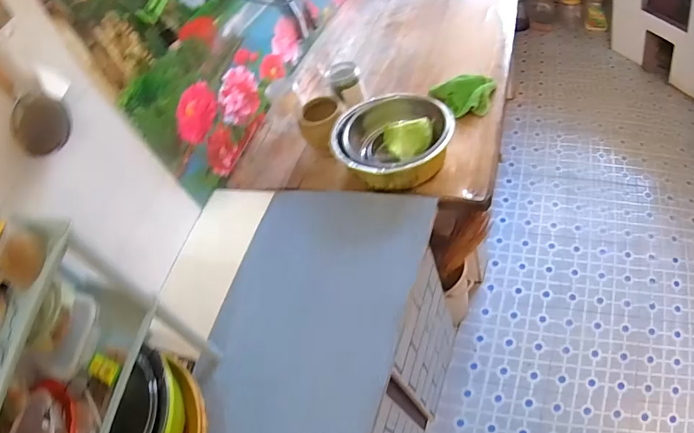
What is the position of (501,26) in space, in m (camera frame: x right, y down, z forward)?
(0.500, -0.647, 1.336)

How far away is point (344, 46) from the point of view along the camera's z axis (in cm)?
154.9

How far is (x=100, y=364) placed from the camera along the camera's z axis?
644 mm

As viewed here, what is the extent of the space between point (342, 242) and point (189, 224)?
450 millimetres

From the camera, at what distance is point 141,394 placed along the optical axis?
0.67 m

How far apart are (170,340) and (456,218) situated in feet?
2.68

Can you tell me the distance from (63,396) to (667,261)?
188.0 centimetres

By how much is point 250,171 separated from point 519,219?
1.08 meters

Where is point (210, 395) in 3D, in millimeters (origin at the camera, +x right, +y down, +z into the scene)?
(-278, 349, 806)

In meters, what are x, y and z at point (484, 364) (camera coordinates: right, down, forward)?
(0.459, 0.496, 1.395)

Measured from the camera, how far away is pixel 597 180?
169.7 cm

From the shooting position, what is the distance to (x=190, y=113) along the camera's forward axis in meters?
1.07

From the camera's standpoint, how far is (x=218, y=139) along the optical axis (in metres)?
1.18

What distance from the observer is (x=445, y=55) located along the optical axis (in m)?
1.32

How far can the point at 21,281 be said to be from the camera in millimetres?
510

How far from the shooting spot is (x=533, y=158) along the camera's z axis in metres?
1.87
